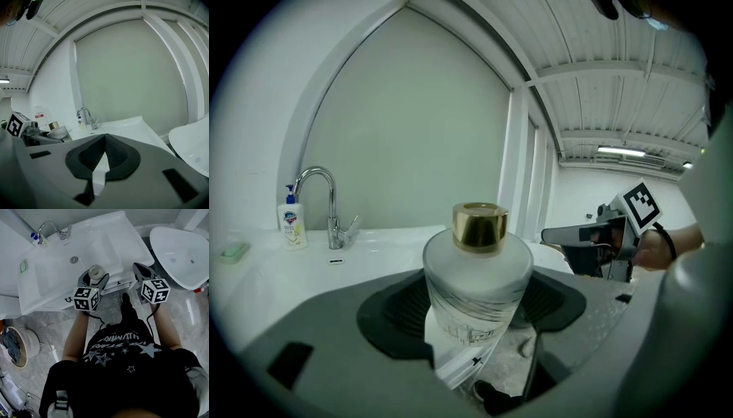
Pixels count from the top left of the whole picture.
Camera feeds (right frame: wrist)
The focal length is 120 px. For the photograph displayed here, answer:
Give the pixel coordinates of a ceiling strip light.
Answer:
[622, 151]

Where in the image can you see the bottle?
(479, 281)

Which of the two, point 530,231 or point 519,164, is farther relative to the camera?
point 530,231

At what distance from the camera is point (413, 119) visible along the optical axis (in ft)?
1.972

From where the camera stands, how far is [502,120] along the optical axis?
4.135 feet

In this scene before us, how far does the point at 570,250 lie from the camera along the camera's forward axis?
0.558 feet

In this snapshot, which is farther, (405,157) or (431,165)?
(431,165)

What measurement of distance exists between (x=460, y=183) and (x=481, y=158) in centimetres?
34.5

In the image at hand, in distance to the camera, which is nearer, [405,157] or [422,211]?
[405,157]

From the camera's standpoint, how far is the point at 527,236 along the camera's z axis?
2236mm

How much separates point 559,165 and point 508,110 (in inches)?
125.25

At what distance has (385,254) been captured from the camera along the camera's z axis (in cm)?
38.5

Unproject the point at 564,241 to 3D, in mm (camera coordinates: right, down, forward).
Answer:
(144, 51, 164)

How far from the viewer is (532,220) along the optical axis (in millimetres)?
2186

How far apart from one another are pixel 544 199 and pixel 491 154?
2213 millimetres

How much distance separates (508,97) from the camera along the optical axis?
1277 mm

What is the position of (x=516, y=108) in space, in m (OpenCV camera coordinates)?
(0.566, -1.288, 1.267)

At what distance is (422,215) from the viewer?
2.534 ft

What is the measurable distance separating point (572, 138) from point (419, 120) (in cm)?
328.7
